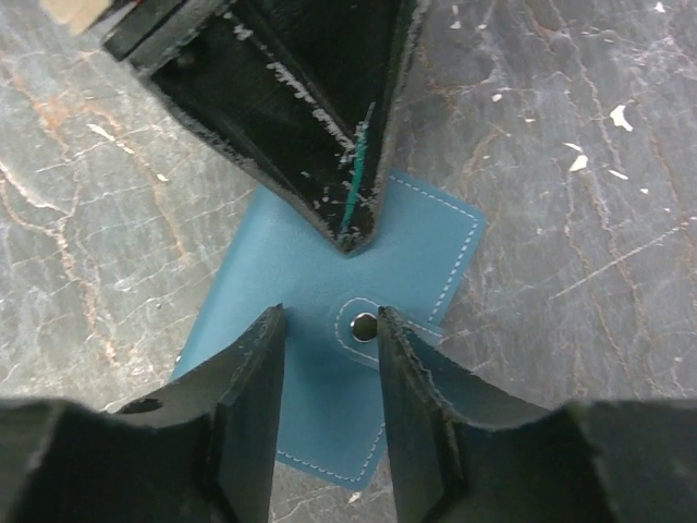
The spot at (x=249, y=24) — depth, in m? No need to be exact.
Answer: 0.10 metres.
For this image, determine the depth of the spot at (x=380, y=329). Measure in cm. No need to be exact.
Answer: Roughly 14 centimetres from the viewpoint.
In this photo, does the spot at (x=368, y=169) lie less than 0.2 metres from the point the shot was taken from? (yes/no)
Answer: Yes.
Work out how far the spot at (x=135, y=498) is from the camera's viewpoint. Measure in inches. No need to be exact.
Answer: The depth is 2 inches.
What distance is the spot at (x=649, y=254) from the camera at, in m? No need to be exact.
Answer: Close to 0.19 metres.
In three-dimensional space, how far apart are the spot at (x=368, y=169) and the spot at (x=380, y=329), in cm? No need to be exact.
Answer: I'd say 5 centimetres.
